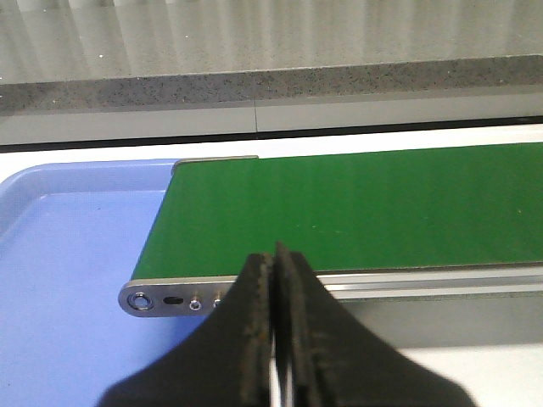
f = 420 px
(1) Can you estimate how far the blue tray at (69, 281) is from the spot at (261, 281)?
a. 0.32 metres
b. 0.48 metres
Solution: a
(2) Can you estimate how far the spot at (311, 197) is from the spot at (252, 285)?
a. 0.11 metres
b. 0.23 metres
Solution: b
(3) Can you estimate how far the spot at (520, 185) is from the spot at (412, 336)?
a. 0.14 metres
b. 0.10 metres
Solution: a
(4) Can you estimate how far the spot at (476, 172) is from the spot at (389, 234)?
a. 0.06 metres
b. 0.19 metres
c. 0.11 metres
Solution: c
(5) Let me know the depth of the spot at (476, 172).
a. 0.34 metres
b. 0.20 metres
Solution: a
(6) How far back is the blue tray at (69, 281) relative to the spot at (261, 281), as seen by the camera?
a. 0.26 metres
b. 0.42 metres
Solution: a
